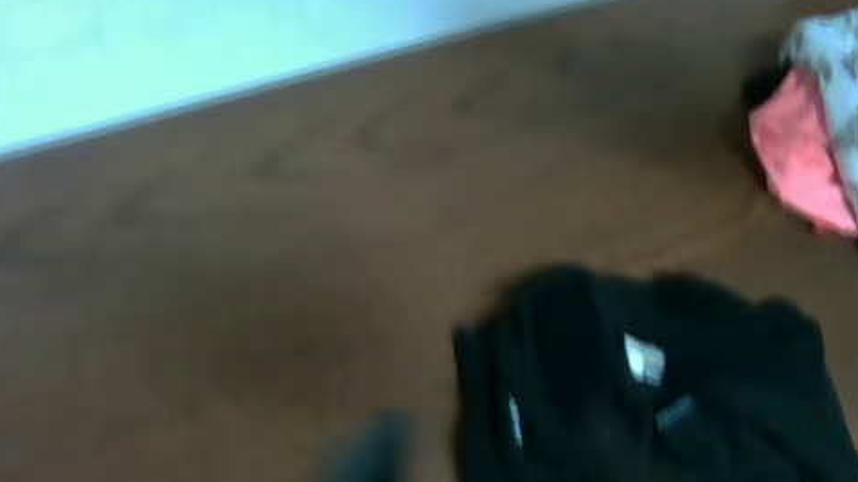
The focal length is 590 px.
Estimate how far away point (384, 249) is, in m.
0.476
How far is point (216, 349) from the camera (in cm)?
40.9
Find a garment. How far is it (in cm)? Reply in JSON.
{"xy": [790, 133], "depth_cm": 55.8}
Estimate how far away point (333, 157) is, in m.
0.525
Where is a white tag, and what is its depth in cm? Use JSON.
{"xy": [646, 355], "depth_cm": 39.6}
